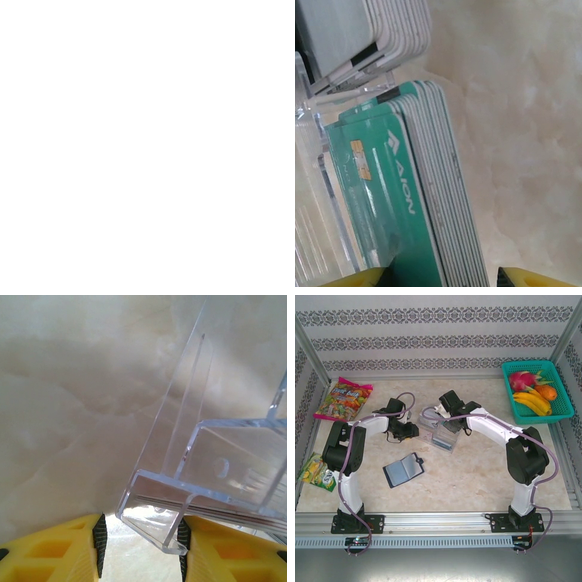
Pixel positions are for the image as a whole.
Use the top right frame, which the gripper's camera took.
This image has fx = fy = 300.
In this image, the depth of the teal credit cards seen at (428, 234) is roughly 7.3 centimeters.
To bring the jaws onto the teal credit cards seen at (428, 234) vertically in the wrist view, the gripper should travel 2.6 centimeters up.
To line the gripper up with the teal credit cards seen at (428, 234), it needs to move 0.4 centimeters to the left.
